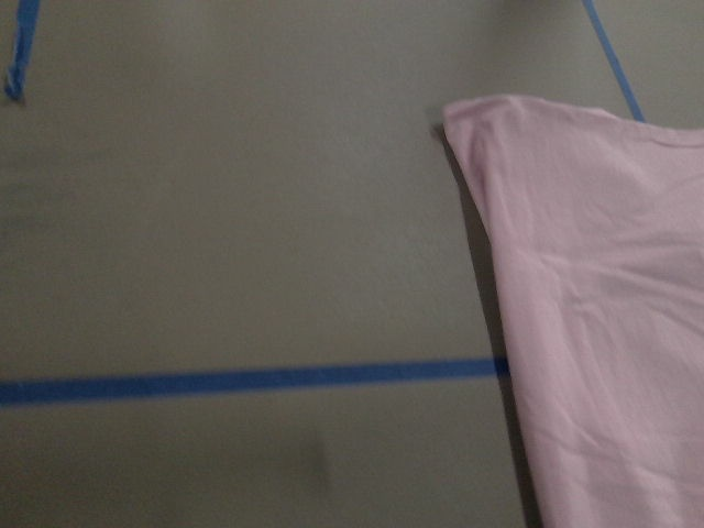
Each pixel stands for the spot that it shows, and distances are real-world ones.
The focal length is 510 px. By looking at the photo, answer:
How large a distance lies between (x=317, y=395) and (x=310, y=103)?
0.545 ft

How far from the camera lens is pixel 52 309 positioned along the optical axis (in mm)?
210

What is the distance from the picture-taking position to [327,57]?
0.314 metres

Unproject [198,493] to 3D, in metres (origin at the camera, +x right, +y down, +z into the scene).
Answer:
(-0.059, 0.087, 0.196)

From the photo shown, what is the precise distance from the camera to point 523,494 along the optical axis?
23.0cm

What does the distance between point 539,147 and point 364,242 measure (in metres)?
0.147

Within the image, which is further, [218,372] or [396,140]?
[396,140]

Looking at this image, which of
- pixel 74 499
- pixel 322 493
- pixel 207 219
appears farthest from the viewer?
pixel 207 219

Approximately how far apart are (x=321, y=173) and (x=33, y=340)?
0.154 m

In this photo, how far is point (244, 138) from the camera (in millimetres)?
272

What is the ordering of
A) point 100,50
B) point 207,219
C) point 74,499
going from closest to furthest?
point 74,499 → point 207,219 → point 100,50

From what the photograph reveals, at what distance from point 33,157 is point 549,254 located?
27.0 cm

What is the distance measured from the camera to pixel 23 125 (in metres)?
0.242

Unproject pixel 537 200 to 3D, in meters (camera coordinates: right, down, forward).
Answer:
(0.112, -0.040, 0.310)

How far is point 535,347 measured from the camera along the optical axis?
26.4cm

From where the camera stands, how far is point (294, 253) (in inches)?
9.86

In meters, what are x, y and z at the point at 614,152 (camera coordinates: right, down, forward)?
(0.179, -0.078, 0.349)

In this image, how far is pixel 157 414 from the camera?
0.204m

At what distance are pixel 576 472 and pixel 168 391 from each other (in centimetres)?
18.8

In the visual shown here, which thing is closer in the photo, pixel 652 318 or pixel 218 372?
pixel 218 372

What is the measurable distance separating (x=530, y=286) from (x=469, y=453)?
0.325 feet

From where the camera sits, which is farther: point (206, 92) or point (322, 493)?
point (206, 92)

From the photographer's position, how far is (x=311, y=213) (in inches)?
10.36
